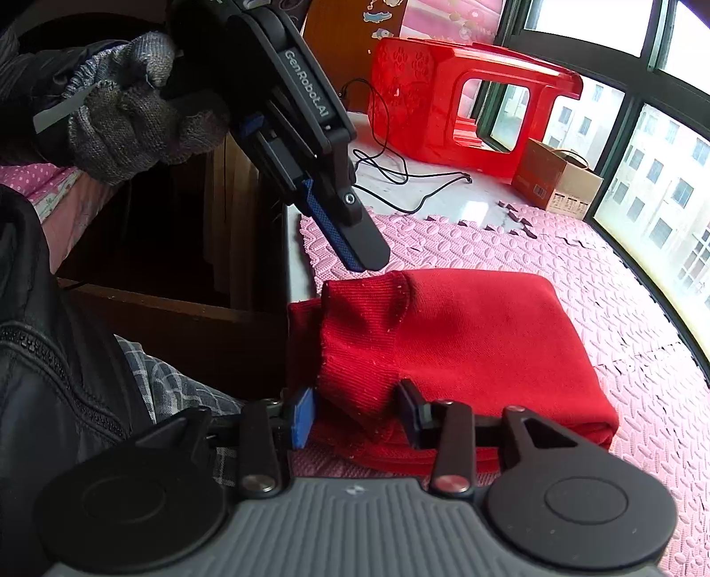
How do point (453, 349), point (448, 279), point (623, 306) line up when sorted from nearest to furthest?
point (453, 349)
point (448, 279)
point (623, 306)

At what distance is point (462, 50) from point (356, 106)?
1.620ft

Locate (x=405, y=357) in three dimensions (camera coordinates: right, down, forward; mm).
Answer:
(29, 28, 185)

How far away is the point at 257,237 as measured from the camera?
0.80m

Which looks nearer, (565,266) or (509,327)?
(509,327)

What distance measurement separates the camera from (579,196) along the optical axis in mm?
644

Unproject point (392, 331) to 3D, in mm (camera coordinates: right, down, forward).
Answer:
(22, 14, 191)

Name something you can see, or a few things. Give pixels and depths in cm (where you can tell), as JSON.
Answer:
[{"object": "cardboard box", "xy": [555, 182], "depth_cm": 61.2}, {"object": "red plastic stool", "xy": [419, 100], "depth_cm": 59.5}, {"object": "garment", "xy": [479, 346], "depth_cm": 19.9}, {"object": "mat", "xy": [644, 311]}]

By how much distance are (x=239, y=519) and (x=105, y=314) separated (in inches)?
16.19

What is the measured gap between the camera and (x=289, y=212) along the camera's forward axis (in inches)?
15.91

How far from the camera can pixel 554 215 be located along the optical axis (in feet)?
2.13

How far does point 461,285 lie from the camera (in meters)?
0.22

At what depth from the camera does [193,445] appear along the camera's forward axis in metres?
0.07

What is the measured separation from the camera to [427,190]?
56.3 centimetres

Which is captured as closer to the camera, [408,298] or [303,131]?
[303,131]

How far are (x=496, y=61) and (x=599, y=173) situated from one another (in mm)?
392

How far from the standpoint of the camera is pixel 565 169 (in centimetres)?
58.0

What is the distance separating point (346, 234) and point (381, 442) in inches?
4.11
